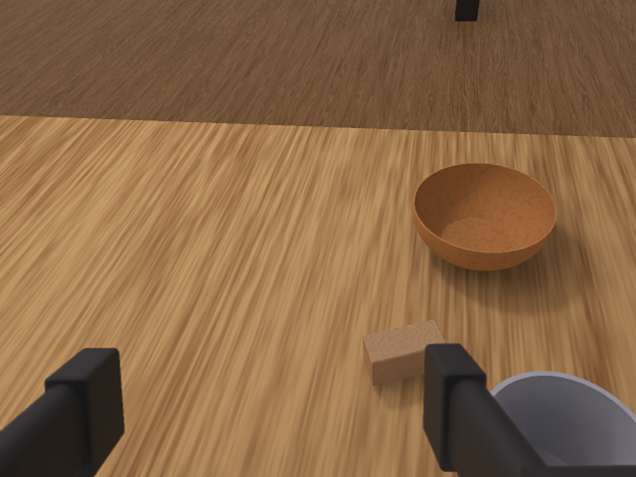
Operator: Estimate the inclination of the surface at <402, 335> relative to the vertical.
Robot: 90°.
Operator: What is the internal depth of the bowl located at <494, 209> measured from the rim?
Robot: 4 centimetres.
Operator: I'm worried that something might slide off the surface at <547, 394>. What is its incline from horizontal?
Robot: 88°.
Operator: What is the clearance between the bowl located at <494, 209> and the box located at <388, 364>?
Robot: 6 centimetres.
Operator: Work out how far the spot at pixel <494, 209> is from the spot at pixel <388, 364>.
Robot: 20 centimetres.
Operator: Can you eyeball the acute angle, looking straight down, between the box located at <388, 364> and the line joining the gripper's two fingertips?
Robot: 11°.
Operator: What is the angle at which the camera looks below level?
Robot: 44°.
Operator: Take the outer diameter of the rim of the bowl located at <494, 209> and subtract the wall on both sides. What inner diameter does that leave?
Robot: 11 centimetres.
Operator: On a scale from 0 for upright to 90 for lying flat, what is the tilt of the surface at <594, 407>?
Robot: 1°.
